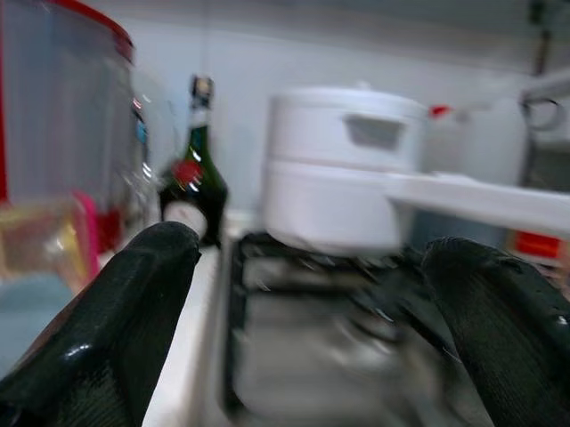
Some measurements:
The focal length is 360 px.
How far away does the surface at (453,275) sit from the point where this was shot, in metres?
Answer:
0.086
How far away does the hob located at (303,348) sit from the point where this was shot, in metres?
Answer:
0.275
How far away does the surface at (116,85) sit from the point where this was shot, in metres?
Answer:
0.437
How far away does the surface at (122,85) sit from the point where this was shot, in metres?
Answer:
0.453
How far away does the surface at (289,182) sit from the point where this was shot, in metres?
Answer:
0.393
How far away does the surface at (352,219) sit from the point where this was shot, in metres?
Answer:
0.372
